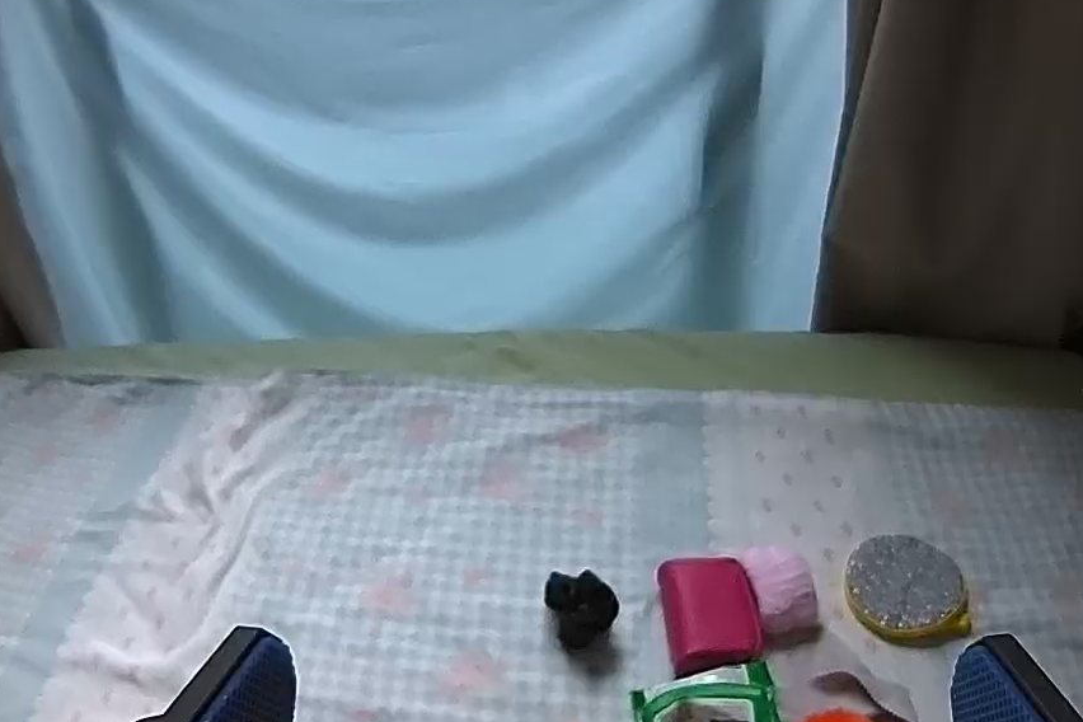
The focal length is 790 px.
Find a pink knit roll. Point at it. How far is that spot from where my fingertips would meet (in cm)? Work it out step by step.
Where the fingertips would meet: at (625, 621), depth: about 13.1 cm
Pink knit roll: at (778, 575), depth: about 61.9 cm
Forward = object depth - fingertip depth = 61.9 - 13.1 = 48.8 cm
Right of the fingertips: about 12.3 cm
Down from the fingertips: about 9.4 cm
Total distance = sqrt(forward^2 + right^2 + down^2) = sqrt(48.8^2 + 12.3^2 + 9.4^2) = 51.2 cm
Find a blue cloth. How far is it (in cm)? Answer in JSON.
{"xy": [510, 69], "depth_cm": 93.4}
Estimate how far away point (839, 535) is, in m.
0.698
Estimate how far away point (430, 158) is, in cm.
100.9
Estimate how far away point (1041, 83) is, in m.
0.701
